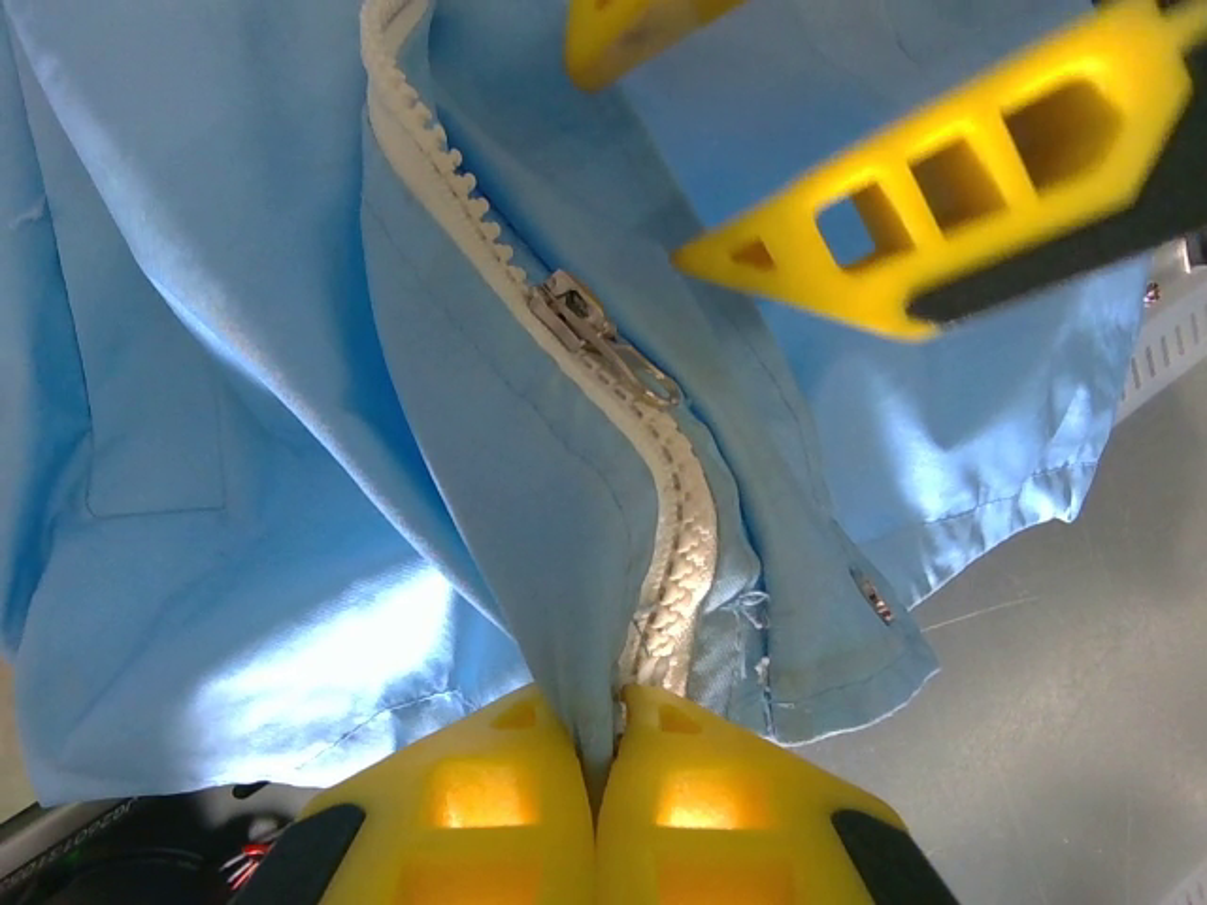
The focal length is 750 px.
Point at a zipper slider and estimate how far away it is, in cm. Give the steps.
Pixel: (562, 302)
Opposite edges: (543, 283), (661, 408)
Size in the image = √((661 - 543)² + (408 - 283)²) = 172 px
True size ≈ 2.3 cm
Distance from the camera = focal length × true size / size in the image = 750 × 2.3 / 172 = 10.0 cm
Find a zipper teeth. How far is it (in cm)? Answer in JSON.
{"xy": [655, 658], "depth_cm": 9.1}
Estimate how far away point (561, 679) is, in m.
0.082
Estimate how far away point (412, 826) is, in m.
0.063
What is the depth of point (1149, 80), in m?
0.076
